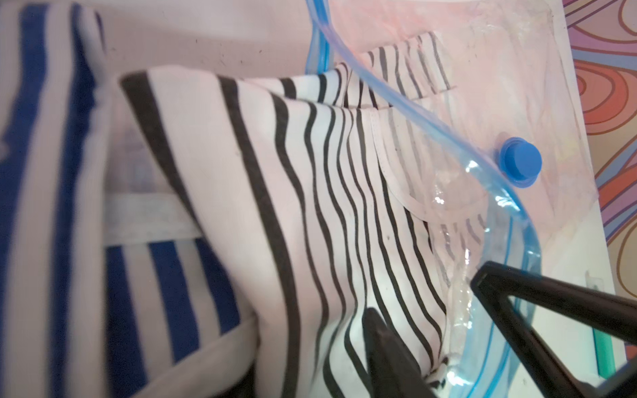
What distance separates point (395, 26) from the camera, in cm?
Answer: 18.7
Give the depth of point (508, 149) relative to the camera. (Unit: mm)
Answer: 243
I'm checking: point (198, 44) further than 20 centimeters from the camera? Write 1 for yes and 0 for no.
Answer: 0
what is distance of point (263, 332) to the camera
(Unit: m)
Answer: 0.075
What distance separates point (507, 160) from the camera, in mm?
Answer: 242
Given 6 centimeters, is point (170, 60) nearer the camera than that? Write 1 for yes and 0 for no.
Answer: 0
